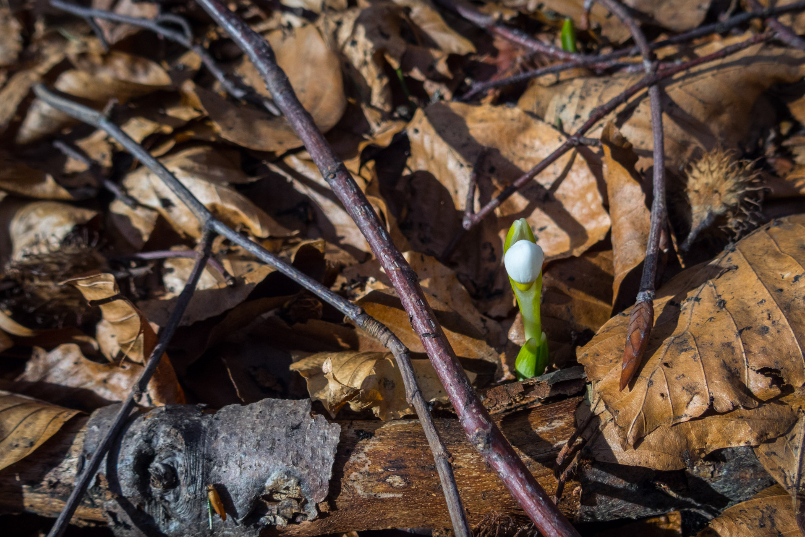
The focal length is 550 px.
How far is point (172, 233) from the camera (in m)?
0.15
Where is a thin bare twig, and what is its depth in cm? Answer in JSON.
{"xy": [604, 113], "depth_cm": 13.1}
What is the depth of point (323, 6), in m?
0.17
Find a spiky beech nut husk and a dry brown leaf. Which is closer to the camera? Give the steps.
Spiky beech nut husk: pixel (721, 194), depth ~ 11.7 cm
Dry brown leaf: pixel (504, 162), depth ~ 13.7 cm
Depths: 11.7 < 13.7
Closer to the camera: spiky beech nut husk
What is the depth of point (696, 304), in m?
0.10
